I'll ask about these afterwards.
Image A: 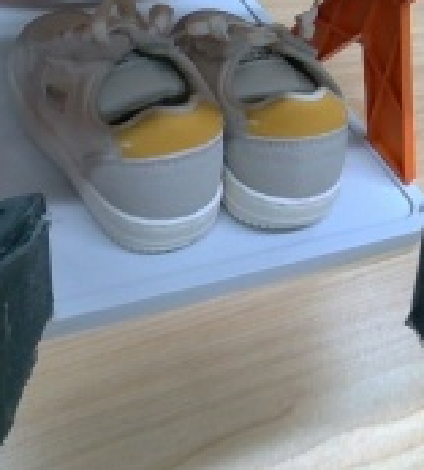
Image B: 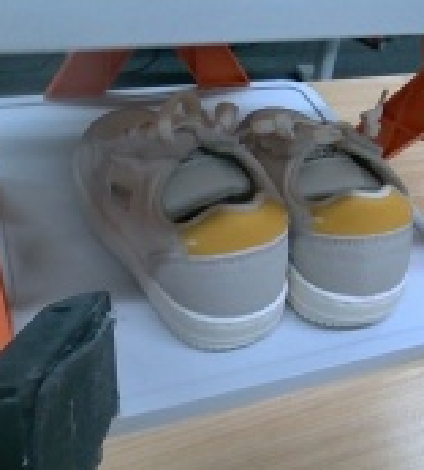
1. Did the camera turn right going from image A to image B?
no
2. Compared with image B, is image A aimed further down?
yes
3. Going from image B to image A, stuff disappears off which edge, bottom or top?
top
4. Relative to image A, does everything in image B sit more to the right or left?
right
